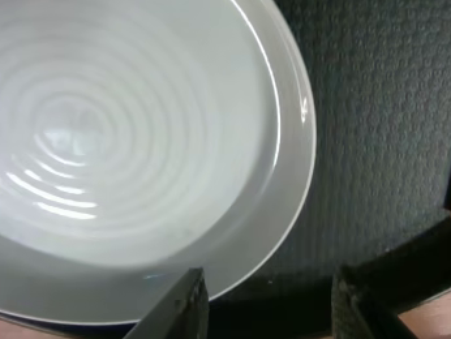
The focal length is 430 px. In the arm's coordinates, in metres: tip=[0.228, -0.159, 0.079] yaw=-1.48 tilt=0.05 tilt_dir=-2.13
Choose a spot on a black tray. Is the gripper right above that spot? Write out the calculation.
Black tray: pixel (398, 0)
Where the gripper would land: (264, 126)
Gap right in the image ≈ 0.048 m
Gap up in the image ≈ 0.048 m
Image right, in the arm's axes = (cos(yaw), sin(yaw)) = (cos(-1.48), sin(-1.48)) = (0.091, -0.996)
Image up, in the arm's axes = (-sin(yaw), cos(yaw)) = (0.996, 0.091)
Move = gap right × image right + gap up × image up = 0.048 × (0.091, -0.996) + 0.048 × (0.996, 0.091) = (0.052, -0.043) m
New position = tip + move = (0.228, -0.159) + (0.052, -0.043) = (0.280, -0.202) m
Distance to move = √(0.052² + (-0.043)²) = 0.067 m
Lined up (within 0.02 m)? 0.067 ≥ 0.02, so no
